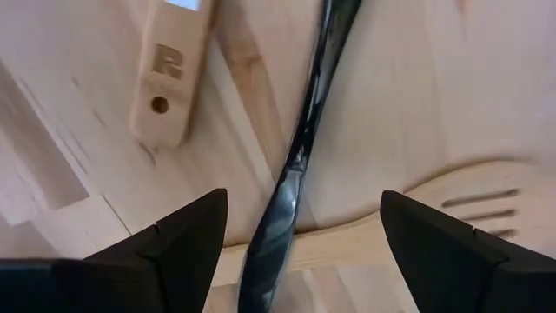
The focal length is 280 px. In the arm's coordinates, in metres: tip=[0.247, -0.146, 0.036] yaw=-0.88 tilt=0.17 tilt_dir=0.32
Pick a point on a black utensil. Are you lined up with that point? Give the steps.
Black utensil: pixel (295, 165)
Where the gripper would land: (296, 184)
Error right in the image: about 0.000 m
Error up in the image: about 0.009 m
Image right, in the arm's axes = (cos(yaw), sin(yaw)) = (cos(-0.88), sin(-0.88)) = (0.637, -0.771)
Image up, in the arm's axes = (-sin(yaw), cos(yaw)) = (0.771, 0.637)
Move = error right * image right + error up * image up = 0.000 * (0.637, -0.771) + 0.009 * (0.771, 0.637) = (0.007, 0.006) m
New position = tip + move = (0.247, -0.146) + (0.007, 0.006) = (0.254, -0.140) m
Length of the move = sqrt(0.007^2 + 0.006^2) = 0.009 m
Lined up (within 0.02 m)? 0.009 < 0.02, so yes
